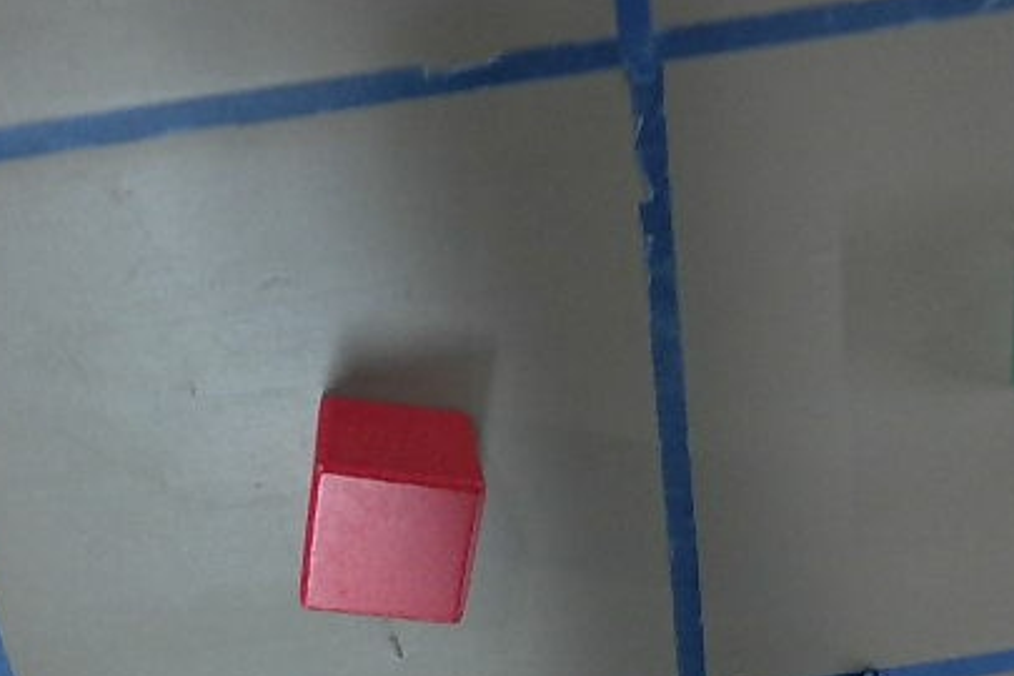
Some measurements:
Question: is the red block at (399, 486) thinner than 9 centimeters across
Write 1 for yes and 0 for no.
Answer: 1

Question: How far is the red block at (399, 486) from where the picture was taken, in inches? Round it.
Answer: 13

